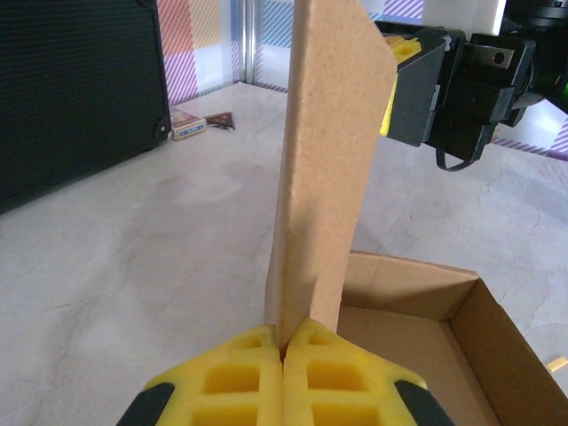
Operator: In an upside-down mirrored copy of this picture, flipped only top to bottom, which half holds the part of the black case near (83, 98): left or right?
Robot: Left
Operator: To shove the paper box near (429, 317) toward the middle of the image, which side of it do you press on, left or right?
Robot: Right
